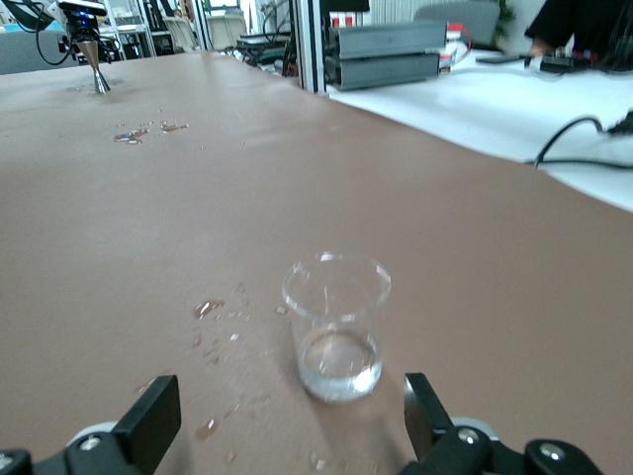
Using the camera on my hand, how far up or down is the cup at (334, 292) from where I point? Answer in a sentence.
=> It's 1.1 centimeters up.
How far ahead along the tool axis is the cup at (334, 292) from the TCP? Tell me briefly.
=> Around 10.4 centimeters to go.
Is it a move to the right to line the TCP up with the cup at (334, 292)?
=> yes
